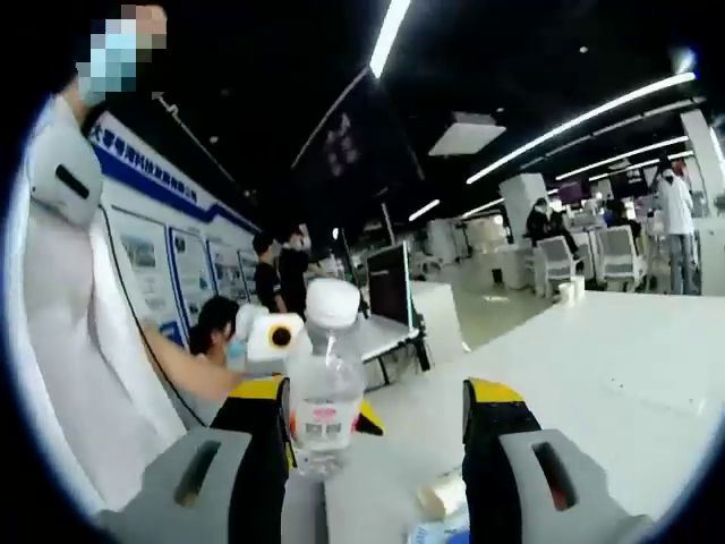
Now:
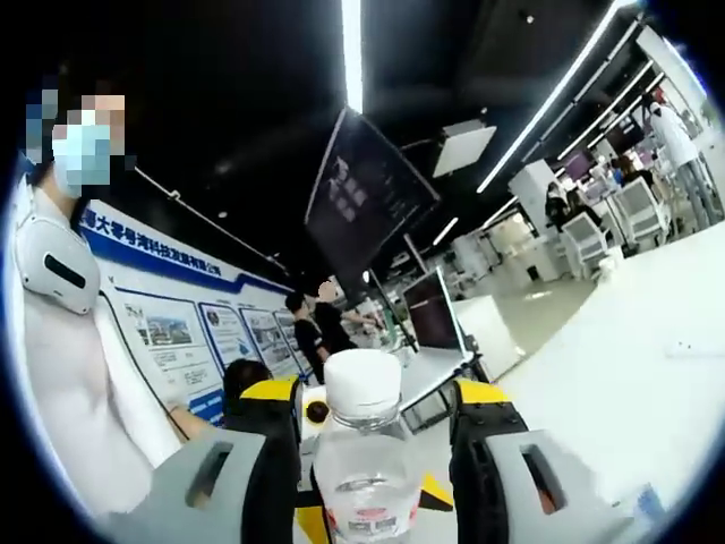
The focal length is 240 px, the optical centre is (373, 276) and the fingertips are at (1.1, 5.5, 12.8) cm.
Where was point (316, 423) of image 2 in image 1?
[283, 345]
